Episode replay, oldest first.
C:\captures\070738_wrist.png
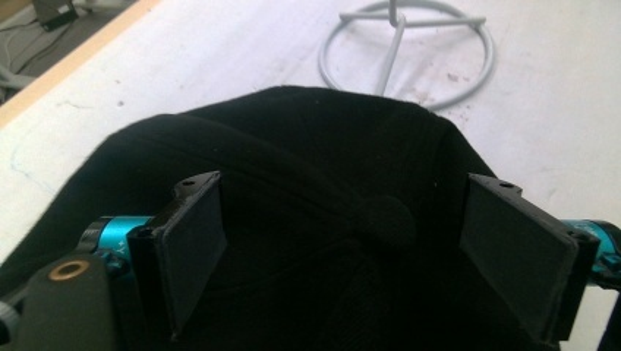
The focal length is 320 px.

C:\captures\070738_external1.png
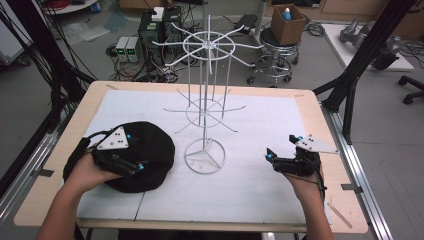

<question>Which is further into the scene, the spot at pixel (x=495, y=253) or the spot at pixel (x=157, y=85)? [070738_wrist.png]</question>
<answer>the spot at pixel (x=157, y=85)</answer>
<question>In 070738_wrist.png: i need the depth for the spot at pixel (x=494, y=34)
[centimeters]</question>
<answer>about 25.6 cm</answer>
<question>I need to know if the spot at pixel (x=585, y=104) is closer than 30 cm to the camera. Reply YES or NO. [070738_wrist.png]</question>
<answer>YES</answer>
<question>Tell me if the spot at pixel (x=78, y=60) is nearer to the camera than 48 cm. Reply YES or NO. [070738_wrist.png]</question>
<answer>YES</answer>
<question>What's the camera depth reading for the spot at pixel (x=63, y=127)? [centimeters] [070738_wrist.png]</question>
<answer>about 28.3 cm</answer>
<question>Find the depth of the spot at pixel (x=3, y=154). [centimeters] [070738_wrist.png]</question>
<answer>about 27.7 cm</answer>
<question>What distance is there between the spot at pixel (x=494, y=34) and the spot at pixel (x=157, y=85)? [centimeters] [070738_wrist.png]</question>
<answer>about 29.4 cm</answer>
